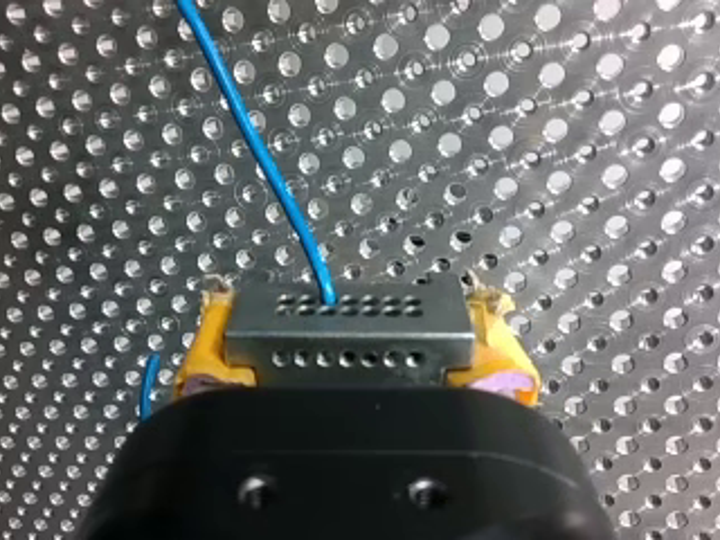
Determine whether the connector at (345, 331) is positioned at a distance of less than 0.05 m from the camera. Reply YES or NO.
NO
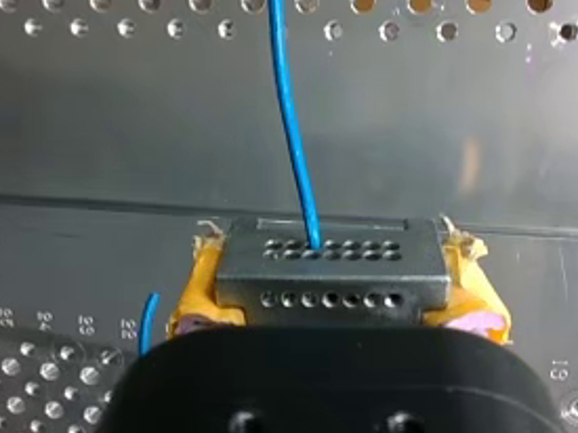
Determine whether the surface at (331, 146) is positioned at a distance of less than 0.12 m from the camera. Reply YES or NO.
NO
